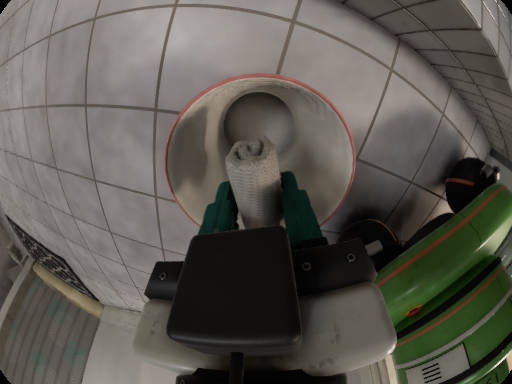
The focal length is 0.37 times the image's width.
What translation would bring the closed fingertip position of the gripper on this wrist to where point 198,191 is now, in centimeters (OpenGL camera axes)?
(-6.7, -0.1, -4.9)

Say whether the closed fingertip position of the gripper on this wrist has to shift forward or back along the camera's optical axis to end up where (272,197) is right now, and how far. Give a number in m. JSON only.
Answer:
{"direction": "back", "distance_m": 0.038}

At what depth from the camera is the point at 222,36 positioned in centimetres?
22.6

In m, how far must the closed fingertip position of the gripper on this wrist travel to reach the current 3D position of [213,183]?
0.10

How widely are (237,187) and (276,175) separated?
0.03 meters

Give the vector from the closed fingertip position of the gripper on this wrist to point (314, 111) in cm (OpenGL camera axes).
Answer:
(5.9, 8.2, -1.7)

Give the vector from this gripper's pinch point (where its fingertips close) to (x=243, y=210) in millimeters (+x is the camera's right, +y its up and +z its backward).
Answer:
(-10, -14, 35)

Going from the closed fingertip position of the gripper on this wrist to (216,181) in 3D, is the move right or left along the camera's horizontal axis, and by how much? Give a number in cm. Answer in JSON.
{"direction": "left", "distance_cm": 5.5}

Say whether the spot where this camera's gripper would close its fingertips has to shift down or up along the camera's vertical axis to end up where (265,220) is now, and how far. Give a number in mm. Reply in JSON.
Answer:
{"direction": "down", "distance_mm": 20}

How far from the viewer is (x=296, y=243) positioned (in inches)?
3.43

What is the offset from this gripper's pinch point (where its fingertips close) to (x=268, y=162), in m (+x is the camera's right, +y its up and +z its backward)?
(0.005, 0.016, 0.050)

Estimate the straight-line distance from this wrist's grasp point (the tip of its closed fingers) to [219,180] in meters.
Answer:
0.11

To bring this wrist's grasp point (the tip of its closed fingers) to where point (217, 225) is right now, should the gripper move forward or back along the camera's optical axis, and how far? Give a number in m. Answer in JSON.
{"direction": "back", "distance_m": 0.049}

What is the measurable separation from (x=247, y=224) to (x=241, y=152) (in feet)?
0.17

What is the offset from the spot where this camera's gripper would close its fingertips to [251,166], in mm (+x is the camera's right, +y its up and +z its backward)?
(-4, 12, 59)

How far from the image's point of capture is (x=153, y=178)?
14.71 inches

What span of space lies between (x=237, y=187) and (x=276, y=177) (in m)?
0.03

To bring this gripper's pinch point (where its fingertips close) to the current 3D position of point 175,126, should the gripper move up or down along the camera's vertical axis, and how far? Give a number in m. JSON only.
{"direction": "up", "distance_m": 0.049}

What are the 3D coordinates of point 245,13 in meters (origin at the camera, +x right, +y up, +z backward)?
(-0.017, 0.285, -0.203)

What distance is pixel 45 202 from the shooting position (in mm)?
428
